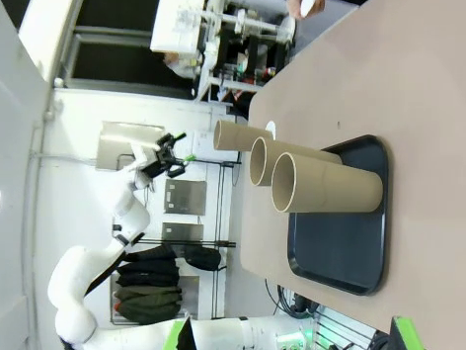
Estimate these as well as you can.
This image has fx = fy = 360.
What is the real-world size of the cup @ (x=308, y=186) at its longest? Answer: 17.1 cm.
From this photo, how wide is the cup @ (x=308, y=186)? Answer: 7.1 cm.
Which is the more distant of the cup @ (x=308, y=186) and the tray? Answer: The tray.
